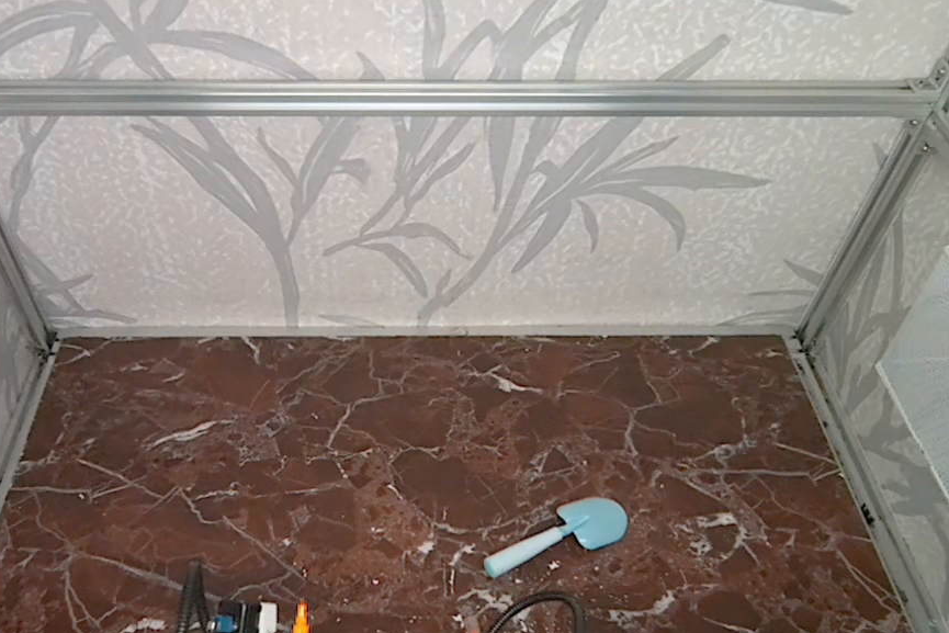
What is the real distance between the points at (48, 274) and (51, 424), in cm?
22.7
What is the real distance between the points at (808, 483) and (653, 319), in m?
0.345
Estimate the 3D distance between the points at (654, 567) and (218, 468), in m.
0.571
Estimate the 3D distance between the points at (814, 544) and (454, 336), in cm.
56.9
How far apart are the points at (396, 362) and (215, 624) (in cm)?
59.6
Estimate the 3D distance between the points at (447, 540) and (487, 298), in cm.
40.9
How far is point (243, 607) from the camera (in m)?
0.704
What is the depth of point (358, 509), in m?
1.040
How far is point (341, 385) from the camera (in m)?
1.181
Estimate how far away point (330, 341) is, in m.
1.234
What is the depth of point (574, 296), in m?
1.240
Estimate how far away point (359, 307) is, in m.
1.254
